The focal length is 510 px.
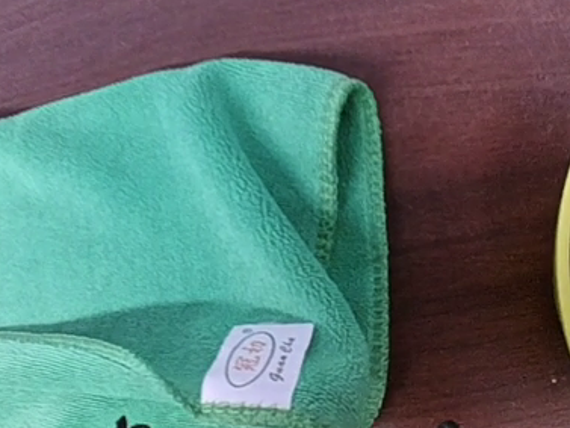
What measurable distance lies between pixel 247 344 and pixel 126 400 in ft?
0.198

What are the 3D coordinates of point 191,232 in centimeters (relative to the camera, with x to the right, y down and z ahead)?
(-3.2, 0.6, 17.3)

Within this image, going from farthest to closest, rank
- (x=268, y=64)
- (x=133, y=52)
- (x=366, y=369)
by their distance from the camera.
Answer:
1. (x=133, y=52)
2. (x=268, y=64)
3. (x=366, y=369)

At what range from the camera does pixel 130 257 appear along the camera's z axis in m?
0.177

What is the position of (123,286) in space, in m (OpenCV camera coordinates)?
(-0.058, 0.026, 0.176)

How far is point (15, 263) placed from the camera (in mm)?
189

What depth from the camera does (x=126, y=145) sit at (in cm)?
18.6

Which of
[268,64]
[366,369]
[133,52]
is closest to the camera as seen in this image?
[366,369]

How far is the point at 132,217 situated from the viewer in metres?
0.180

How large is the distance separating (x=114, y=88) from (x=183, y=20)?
4.1cm

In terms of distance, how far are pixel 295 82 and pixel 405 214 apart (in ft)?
0.185

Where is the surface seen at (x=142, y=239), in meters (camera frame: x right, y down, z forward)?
(-0.050, 0.009, 0.177)

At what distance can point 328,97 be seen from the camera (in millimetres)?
154

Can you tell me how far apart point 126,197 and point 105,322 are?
0.152 ft

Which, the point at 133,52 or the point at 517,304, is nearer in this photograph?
the point at 517,304

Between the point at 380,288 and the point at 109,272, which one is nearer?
the point at 380,288

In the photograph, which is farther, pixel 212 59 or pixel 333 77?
pixel 212 59

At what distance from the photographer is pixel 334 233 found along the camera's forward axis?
166 mm

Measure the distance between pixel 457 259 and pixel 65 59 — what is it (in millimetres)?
183

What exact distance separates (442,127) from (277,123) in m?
0.057

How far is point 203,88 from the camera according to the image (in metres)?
0.170

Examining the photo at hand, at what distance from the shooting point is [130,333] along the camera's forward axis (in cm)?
17.1

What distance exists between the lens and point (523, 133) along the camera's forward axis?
0.533 ft
